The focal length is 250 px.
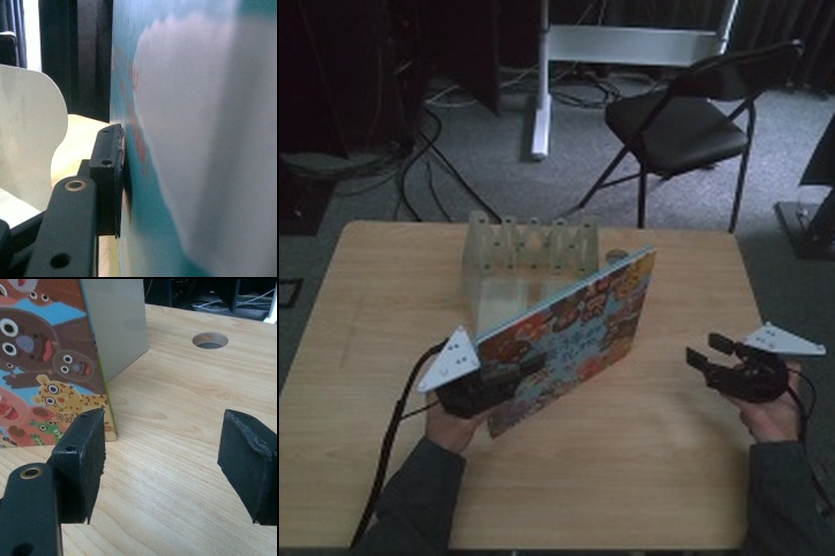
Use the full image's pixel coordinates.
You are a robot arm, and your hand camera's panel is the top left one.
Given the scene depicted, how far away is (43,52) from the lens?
1367mm

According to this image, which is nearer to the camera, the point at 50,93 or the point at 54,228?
the point at 54,228

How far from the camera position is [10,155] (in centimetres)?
29.9

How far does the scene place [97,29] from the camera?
1.44 meters

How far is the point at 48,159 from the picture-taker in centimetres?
26.5

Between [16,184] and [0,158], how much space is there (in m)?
0.04

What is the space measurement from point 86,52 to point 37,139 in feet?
4.37

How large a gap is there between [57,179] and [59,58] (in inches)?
46.53

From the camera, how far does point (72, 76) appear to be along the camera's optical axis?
146.1 centimetres

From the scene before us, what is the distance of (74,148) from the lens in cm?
47.1

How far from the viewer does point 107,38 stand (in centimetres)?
141.7

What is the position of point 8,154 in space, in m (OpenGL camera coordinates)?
(-0.161, -0.019, -0.300)

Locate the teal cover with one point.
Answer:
(236, 145)

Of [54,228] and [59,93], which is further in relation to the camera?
[59,93]

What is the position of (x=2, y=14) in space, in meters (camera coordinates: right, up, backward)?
(-1.063, 0.973, -1.889)

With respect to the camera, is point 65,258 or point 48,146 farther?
point 48,146

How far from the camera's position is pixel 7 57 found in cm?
97.9

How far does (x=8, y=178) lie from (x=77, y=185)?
0.28m
